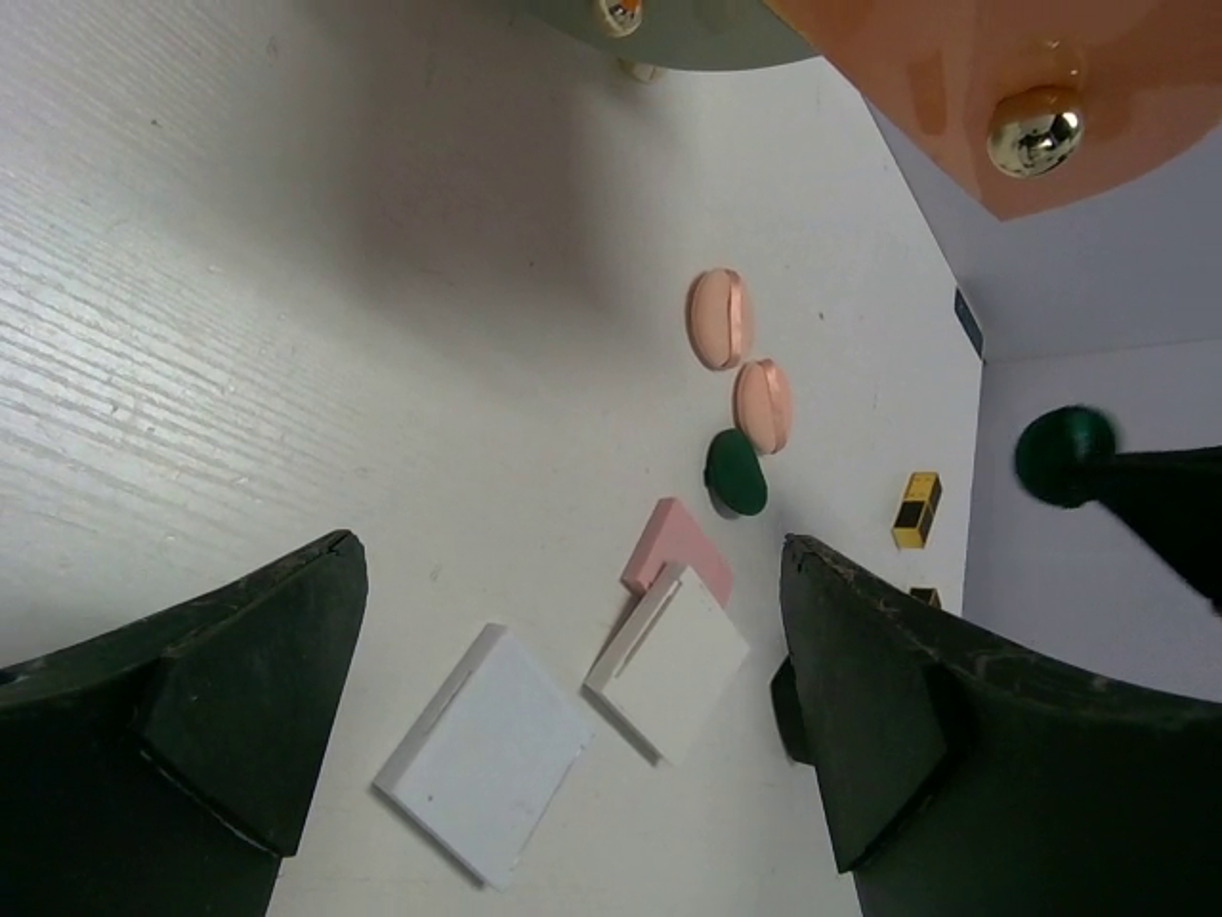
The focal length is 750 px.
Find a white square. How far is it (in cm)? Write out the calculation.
Location: (478, 772)
Opposite edges: (435, 839), (551, 680)
Span in pixels = sqrt((551 - 435)**2 + (839 - 680)**2) = 197 px
True span ~ 7.5 cm
Depth = focal length * true span / span in pixels = 750 * 7.5 / 197 = 28.6 cm
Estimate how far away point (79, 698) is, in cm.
6.9
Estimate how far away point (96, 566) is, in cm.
20.5
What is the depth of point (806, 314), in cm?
53.2
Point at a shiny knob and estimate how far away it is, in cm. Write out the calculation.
Location: (1037, 125)
Opposite edges: (1035, 88), (1035, 176)
Span in pixels = 176 - 88 = 88 px
True span ~ 2.1 cm
Depth = focal length * true span / span in pixels = 750 * 2.1 / 88 = 17.9 cm
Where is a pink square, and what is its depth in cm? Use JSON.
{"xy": [673, 535], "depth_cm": 38.7}
